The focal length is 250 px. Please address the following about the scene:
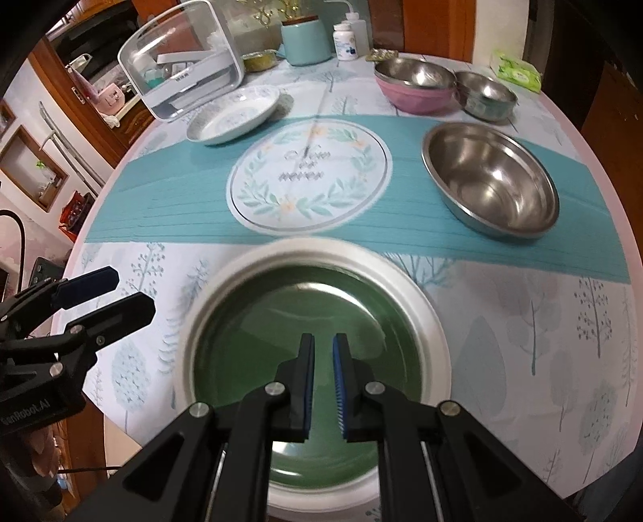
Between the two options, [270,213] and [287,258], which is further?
[270,213]

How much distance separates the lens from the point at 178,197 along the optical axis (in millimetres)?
297

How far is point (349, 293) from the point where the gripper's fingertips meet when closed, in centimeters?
7.2

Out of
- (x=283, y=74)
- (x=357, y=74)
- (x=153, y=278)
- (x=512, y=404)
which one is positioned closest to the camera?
(x=512, y=404)

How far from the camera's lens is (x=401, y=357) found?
0.168 m

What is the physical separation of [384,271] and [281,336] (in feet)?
0.316

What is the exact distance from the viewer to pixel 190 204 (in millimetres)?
283

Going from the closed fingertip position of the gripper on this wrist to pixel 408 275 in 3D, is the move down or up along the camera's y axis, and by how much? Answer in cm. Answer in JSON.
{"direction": "up", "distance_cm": 3.7}

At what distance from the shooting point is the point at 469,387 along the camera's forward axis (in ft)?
0.501

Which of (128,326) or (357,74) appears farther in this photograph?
(357,74)

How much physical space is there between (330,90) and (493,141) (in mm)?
296

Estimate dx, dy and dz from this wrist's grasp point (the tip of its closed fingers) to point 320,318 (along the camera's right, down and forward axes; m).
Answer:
(-0.003, -0.003, 0.063)

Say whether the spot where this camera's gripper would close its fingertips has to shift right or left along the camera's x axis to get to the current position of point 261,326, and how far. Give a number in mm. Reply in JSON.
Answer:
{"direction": "left", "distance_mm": 52}

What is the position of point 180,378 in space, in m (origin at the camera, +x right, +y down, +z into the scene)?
(-0.124, 0.089, 0.175)

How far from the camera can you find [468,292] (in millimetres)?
182

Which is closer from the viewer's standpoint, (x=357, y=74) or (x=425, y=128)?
(x=425, y=128)

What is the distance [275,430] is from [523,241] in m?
0.265

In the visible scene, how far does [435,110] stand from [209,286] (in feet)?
1.195

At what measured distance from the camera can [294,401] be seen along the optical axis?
75mm

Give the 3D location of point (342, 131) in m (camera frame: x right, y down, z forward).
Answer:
(0.027, -0.194, 0.286)

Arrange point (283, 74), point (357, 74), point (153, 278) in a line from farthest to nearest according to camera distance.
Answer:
point (283, 74) > point (357, 74) > point (153, 278)

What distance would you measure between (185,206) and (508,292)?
38.3 cm

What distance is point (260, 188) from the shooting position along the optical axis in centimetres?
26.7

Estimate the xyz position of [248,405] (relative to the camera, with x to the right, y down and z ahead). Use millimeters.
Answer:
(-24, 41, 68)

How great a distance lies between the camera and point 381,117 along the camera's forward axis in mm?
288

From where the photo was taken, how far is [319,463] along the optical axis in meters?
0.138

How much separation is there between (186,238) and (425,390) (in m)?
0.288
